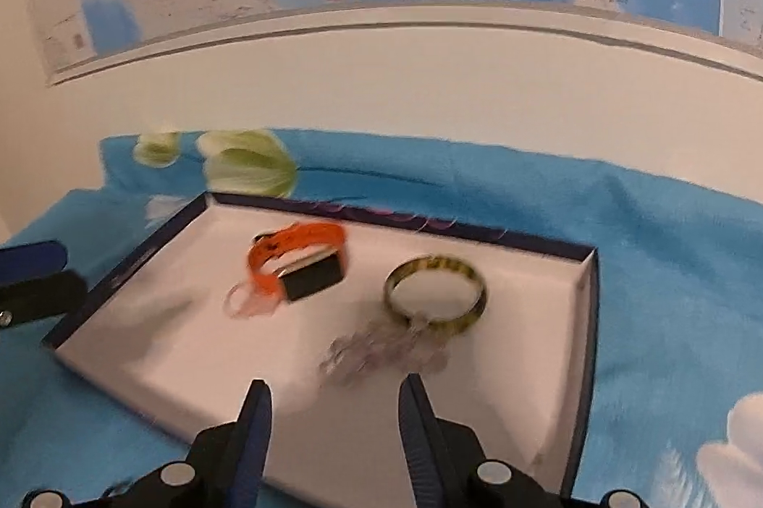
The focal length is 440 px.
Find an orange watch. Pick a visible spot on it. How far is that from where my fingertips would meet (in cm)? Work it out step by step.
Where the fingertips would meet: at (336, 404), depth ≈ 12.9 cm
Orange watch: at (320, 269), depth ≈ 27.1 cm
Ahead = object depth - fingertip depth = 27.1 - 12.9 = 14.2 cm
Right of the fingertips ≈ -0.9 cm
Down from the fingertips ≈ -4.4 cm
Distance = √(ahead² + right² + down²) = √(14.2² + (-0.9)² + (-4.4)²) = 14.9 cm
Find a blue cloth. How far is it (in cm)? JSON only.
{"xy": [690, 269], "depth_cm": 24.3}
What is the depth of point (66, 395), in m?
0.244
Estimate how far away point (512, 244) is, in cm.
25.4
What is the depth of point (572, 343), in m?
0.216
